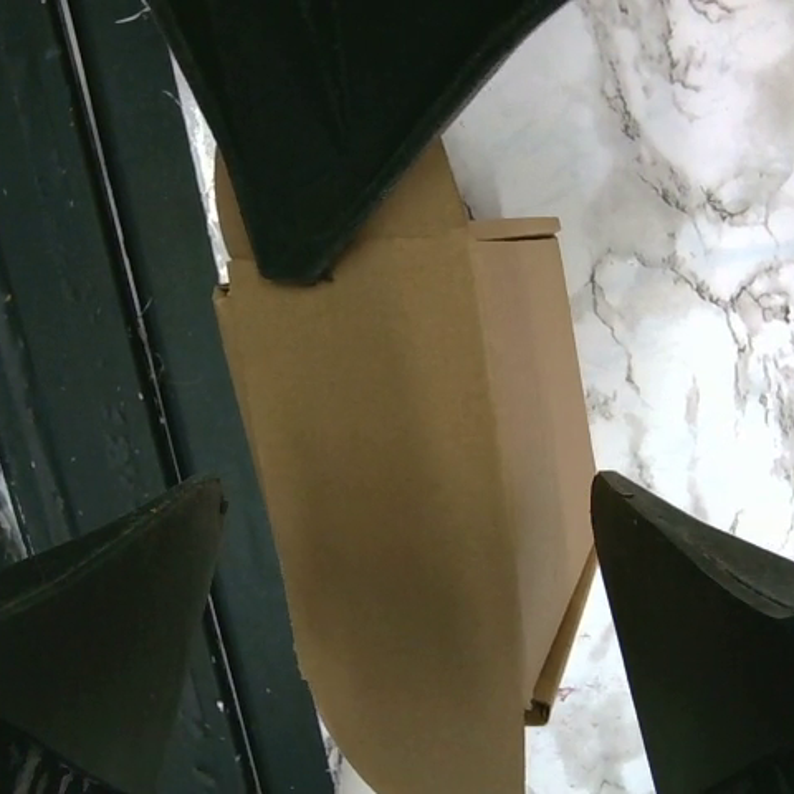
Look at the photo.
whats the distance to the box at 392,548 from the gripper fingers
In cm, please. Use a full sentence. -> The box at 392,548 is located 1.4 cm from the end effector's fingertips.
